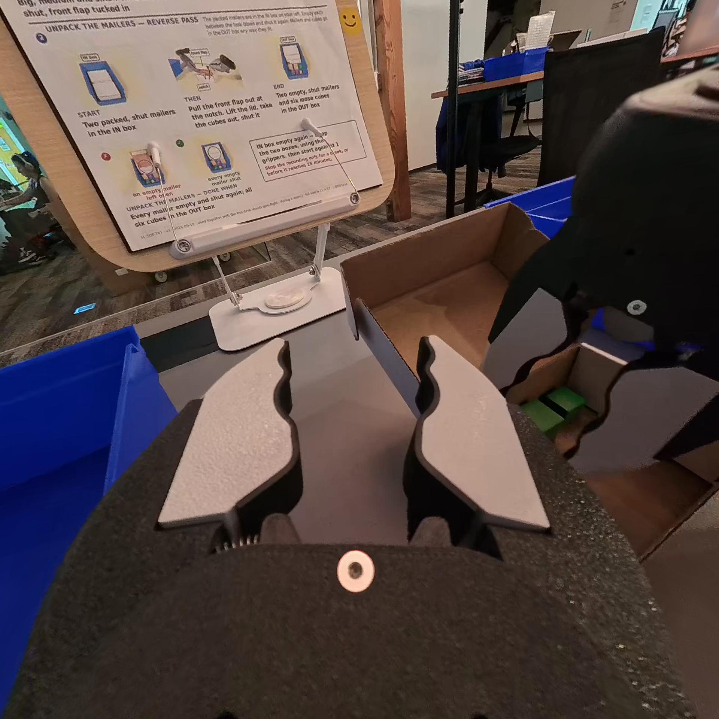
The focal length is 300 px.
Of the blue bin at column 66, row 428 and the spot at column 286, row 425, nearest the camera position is the spot at column 286, row 425.
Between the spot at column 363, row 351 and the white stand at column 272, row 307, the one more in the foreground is the spot at column 363, row 351.
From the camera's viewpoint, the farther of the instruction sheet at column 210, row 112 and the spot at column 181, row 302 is the spot at column 181, row 302.
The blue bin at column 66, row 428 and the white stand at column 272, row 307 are 0.264 metres apart.
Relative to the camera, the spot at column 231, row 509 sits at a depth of 0.062 metres.
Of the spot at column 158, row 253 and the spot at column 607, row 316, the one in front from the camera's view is the spot at column 607, row 316.
